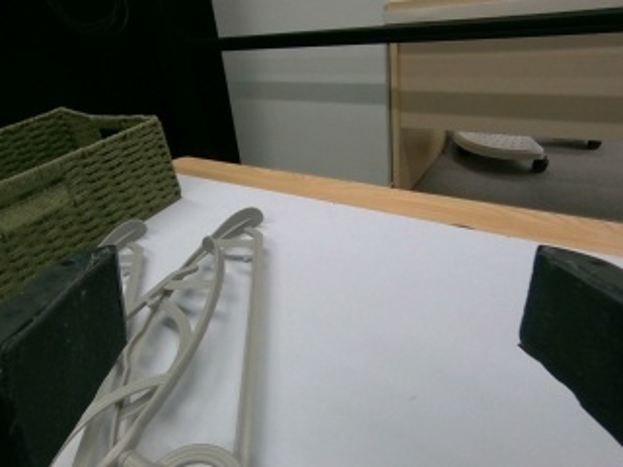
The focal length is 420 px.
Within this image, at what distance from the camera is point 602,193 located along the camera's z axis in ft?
5.30

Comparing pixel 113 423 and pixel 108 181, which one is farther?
pixel 108 181

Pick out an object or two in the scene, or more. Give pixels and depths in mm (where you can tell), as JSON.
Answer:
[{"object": "basket", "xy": [18, 216], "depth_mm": 434}, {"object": "hangers", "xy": [256, 283]}]

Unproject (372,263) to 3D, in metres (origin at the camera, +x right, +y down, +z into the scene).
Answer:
(0.060, 0.030, 0.422)

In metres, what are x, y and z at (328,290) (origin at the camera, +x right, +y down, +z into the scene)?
(0.015, 0.053, 0.395)

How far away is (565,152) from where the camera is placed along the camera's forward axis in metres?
1.92

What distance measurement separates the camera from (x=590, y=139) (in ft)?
4.31

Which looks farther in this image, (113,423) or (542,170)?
(542,170)

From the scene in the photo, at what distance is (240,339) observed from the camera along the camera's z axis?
35.4 centimetres

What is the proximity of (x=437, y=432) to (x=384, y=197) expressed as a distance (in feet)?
1.15

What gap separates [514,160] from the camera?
6.297 ft

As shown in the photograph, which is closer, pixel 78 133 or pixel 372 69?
pixel 78 133

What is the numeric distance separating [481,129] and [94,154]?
1292mm

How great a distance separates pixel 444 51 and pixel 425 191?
582 millimetres

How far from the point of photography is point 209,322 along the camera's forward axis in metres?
0.37

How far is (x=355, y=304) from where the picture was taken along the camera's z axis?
1.227 feet

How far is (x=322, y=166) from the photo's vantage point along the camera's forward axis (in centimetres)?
175.9

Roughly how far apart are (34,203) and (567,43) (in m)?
1.36
